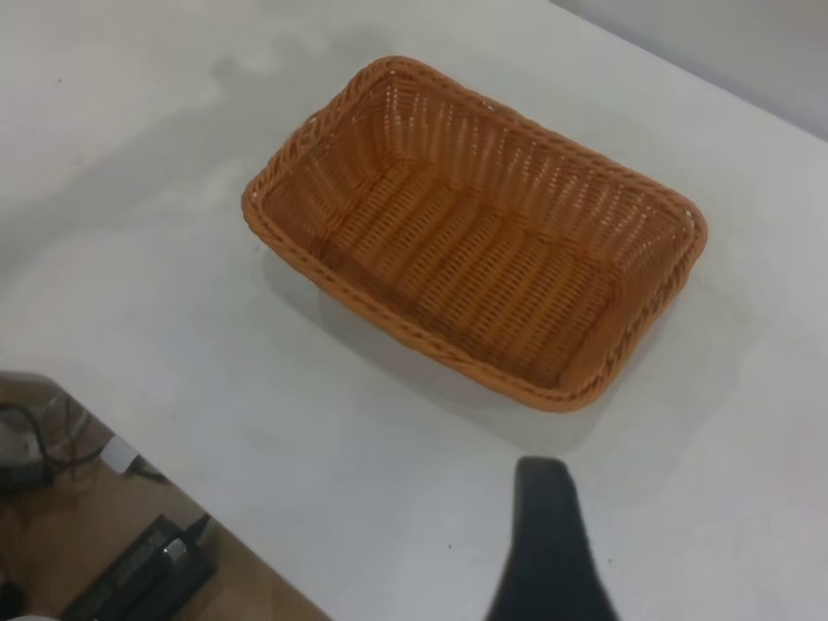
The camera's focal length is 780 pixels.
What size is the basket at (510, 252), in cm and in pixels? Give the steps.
True span ≈ 29.0 cm
Edges: (287, 140), (649, 324)
Span in the image = √((649 - 287)² + (324 - 140)²) = 406 px
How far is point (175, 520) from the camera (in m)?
1.388
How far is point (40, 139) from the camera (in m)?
0.714
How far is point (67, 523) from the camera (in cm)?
139.2
